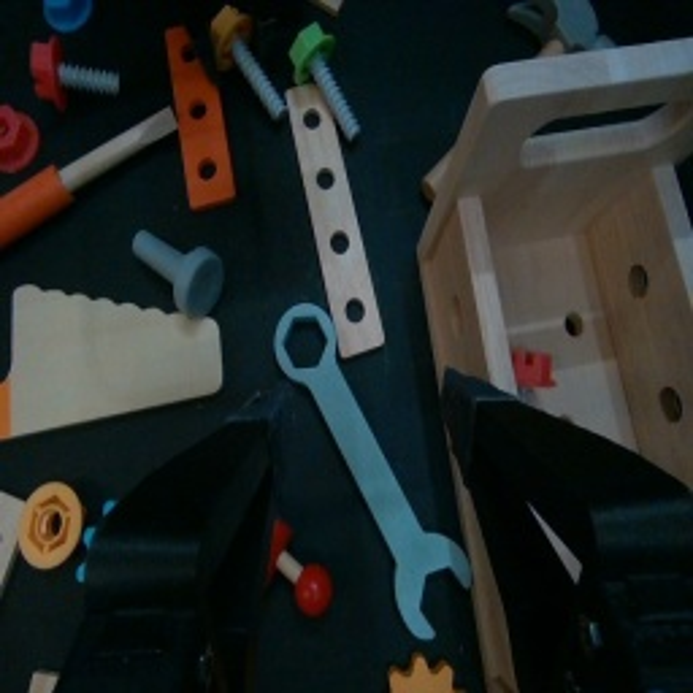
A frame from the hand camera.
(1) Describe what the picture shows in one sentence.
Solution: A black two-fingered gripper is held above a dark surface scattered with toy tools, colourful bolts and pieces with holes, with an open wooden box with a handle on the right.
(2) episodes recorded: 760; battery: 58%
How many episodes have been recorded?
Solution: 760 episodes have been recorded.
(3) distance from camera to the toolbox at 583,231? Give it in centimetres. No need to be exact. Say it as you would aloud.
Solution: twenty-seven centimetres
(4) So how far away from us is the spot at 307,177 in this picture? Give it in centimetres. No need to be exact. Say it as you would aloud.
Solution: twenty-nine centimetres
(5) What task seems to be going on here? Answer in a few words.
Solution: Picking up toy tools
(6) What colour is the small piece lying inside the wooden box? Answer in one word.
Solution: Red
(7) Depth order question: does the spot at 63,480 come after the spot at 71,125 going away from the camera? Yes or no?
Solution: no
(8) Range to the spot at 318,209? Give it in centimetres. No need to be exact. Say it as you would aloud.
Solution: twenty-eight centimetres
